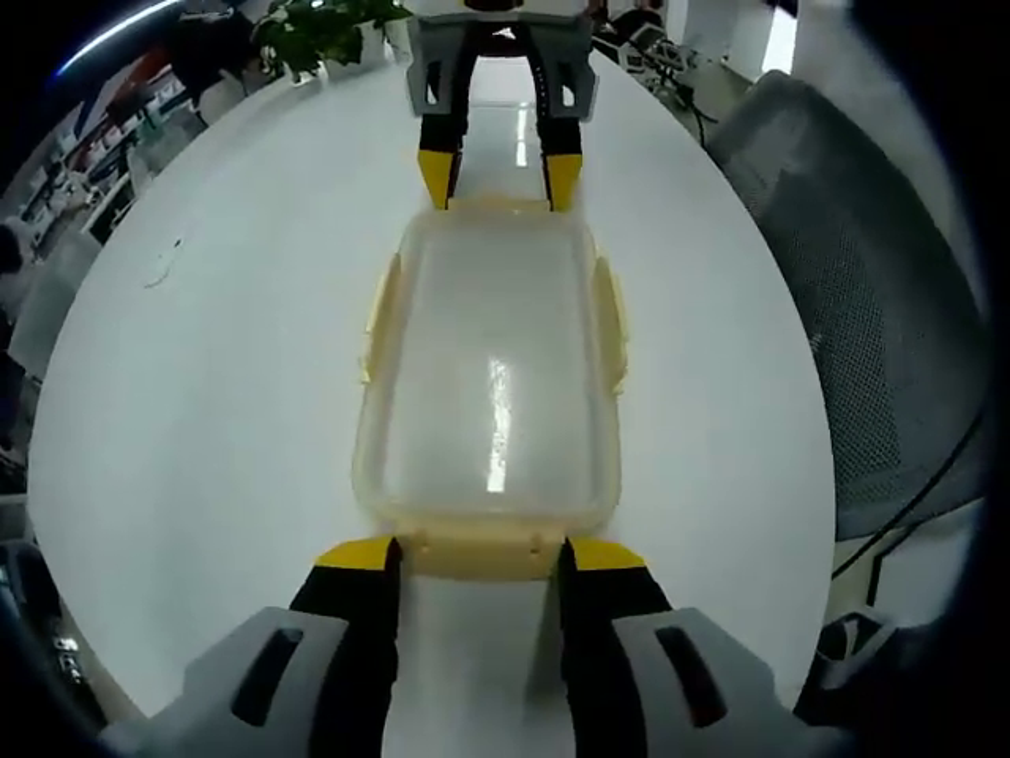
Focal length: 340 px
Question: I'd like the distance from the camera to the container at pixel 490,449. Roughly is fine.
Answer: That's 14 cm.

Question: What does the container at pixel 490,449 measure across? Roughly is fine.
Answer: 12 cm or so.

